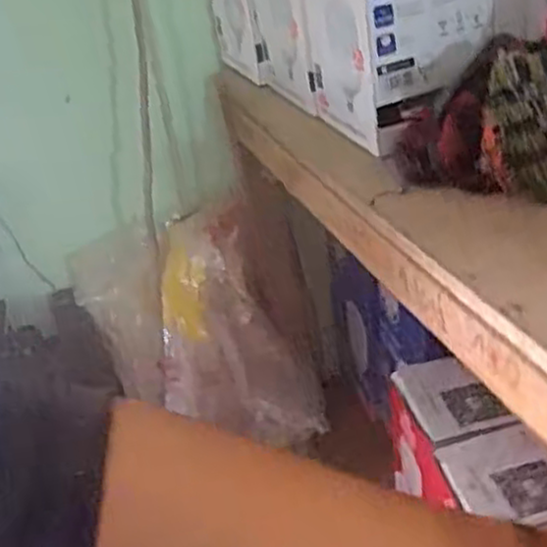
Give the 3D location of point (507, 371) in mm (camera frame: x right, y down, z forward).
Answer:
(96, 40, 311)

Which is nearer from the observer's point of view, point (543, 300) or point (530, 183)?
point (543, 300)

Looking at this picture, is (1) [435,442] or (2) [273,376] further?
(2) [273,376]

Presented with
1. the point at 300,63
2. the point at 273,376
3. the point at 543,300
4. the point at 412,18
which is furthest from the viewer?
the point at 273,376

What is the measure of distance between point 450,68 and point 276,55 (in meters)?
0.141

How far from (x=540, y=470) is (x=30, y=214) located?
17.08 inches

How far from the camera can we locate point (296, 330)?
74.7cm

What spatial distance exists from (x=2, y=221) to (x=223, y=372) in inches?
8.48

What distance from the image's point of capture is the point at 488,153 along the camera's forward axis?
0.365m

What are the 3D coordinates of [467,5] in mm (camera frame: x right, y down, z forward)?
(110, -151, 422)

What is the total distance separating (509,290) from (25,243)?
0.458 m

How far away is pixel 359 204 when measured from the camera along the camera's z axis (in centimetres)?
40.9

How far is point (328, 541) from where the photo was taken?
14.45 inches

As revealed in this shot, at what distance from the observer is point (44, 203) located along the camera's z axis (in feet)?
2.083

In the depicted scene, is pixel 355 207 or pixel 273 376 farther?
pixel 273 376

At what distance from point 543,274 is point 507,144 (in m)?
0.070

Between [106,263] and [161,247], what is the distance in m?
0.052

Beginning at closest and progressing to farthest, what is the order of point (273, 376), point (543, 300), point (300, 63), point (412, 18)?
point (543, 300), point (412, 18), point (300, 63), point (273, 376)

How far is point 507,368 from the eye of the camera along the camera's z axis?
0.311m

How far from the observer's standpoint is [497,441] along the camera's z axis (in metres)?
0.520

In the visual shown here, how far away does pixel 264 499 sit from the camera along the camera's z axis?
1.229 feet

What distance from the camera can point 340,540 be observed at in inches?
14.44

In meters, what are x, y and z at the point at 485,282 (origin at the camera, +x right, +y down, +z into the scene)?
(0.091, 0.004, 0.325)
